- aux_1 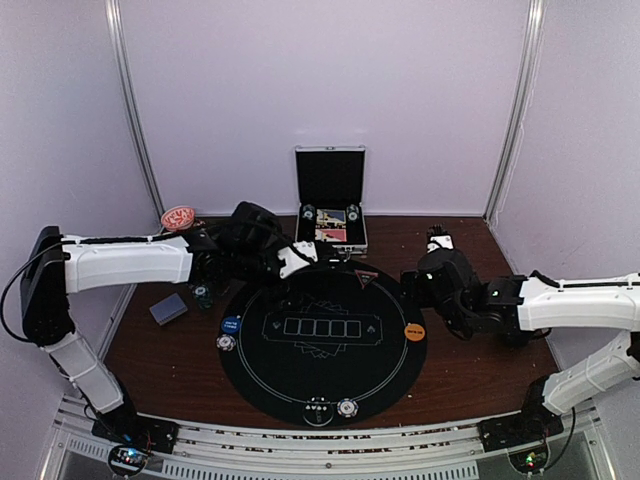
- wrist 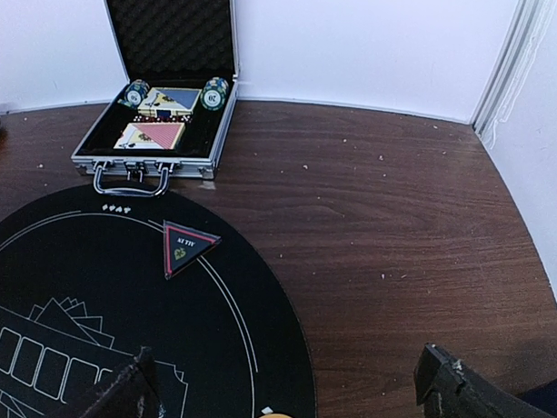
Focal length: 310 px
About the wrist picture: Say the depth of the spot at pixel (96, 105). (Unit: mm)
Approx. 490 millimeters
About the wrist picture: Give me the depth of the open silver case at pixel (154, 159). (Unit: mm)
Approx. 349 millimeters
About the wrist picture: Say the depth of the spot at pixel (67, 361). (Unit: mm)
Approx. 219 millimeters
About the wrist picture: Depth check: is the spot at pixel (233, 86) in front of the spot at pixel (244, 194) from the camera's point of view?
No
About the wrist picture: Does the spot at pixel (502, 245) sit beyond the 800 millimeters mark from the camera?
No
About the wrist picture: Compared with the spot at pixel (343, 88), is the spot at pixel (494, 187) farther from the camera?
No
